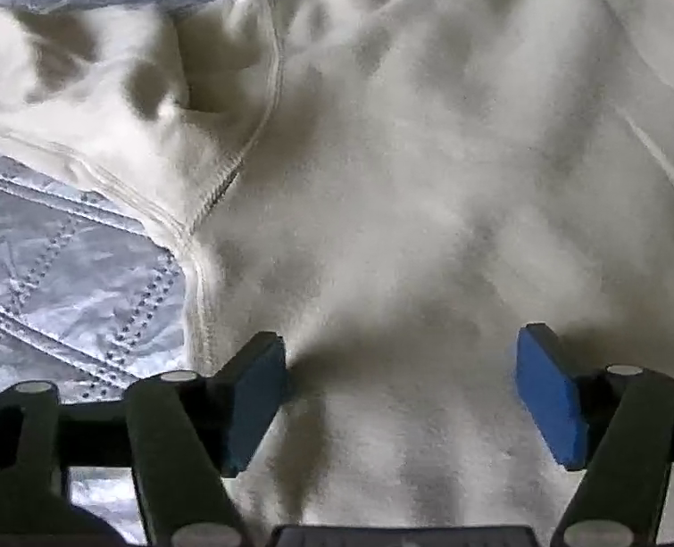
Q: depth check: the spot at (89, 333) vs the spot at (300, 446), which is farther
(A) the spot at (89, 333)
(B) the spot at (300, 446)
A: A
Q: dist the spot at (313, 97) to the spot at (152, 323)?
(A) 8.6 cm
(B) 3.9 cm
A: A
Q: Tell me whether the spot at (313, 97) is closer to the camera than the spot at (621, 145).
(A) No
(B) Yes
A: A
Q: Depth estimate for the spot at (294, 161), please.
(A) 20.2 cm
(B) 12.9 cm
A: A
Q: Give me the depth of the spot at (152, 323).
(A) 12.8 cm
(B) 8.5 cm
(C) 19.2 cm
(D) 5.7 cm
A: C
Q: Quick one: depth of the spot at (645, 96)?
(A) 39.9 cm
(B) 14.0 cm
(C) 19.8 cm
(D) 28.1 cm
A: C
